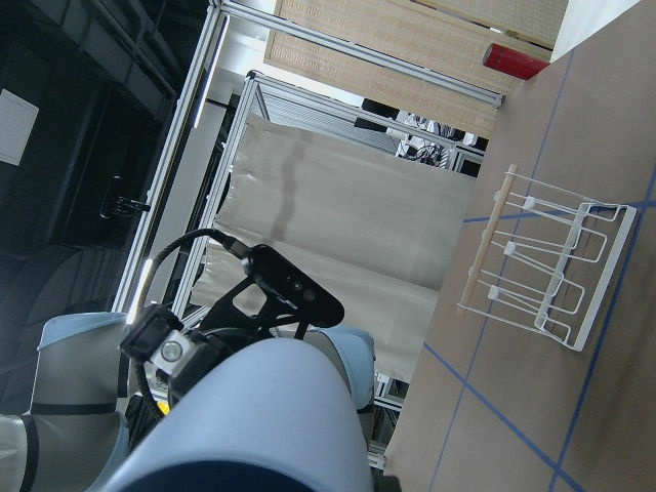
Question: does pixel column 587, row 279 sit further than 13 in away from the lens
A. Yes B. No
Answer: A. Yes

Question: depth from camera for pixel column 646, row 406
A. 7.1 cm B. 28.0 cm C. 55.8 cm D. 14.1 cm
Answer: C. 55.8 cm

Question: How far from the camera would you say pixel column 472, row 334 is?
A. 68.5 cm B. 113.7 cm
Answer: B. 113.7 cm

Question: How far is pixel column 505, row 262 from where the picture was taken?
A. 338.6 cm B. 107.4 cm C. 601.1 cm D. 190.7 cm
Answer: B. 107.4 cm

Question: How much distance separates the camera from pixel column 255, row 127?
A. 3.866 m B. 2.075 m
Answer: B. 2.075 m

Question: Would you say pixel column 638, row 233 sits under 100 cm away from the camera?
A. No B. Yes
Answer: B. Yes

